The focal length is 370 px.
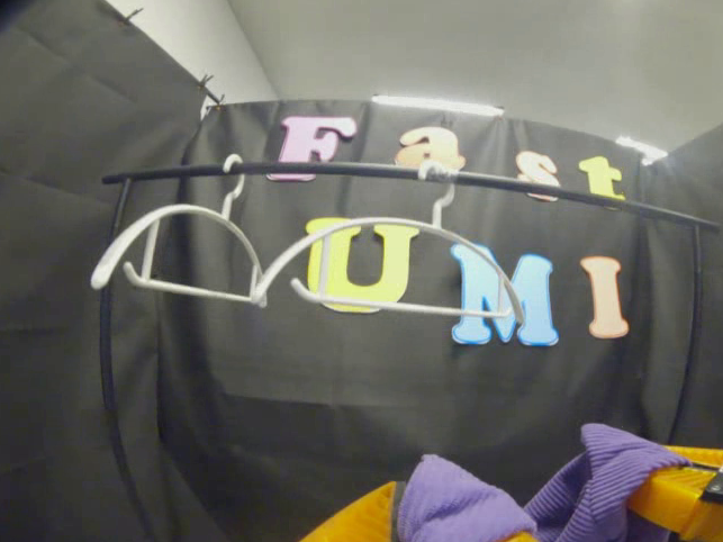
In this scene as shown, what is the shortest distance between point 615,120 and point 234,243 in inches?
116.28

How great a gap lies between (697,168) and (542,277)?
1.11 m

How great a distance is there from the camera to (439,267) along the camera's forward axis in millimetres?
962

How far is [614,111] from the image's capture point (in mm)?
2073

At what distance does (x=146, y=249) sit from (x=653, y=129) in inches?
130.51

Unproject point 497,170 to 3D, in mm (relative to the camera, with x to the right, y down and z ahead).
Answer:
(445, -392, 1104)

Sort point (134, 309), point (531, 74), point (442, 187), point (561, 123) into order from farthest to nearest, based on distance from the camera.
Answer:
1. point (561, 123)
2. point (531, 74)
3. point (442, 187)
4. point (134, 309)

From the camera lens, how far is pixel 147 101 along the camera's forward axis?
99.3 centimetres

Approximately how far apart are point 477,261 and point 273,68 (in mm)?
2900

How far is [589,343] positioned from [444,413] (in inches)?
17.82

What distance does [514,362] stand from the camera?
80.0cm

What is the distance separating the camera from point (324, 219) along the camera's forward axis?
108.6 cm

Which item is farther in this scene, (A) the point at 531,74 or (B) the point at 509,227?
(A) the point at 531,74

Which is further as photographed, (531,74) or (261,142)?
(531,74)

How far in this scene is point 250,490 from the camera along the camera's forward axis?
737 mm

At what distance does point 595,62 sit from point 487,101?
1.08 m

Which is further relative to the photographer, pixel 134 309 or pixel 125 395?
pixel 134 309

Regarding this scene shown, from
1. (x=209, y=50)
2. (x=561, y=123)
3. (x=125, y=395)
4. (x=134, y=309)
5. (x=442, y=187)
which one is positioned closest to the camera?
(x=125, y=395)

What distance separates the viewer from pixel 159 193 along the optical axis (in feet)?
3.63

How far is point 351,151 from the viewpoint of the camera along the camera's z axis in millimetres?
1213

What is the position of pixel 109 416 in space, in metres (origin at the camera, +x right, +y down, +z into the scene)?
(-0.392, 0.234, 0.402)

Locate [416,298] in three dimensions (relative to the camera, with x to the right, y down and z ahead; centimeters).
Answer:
(14.4, 8.2, 93.3)

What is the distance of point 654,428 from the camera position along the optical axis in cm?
65.6
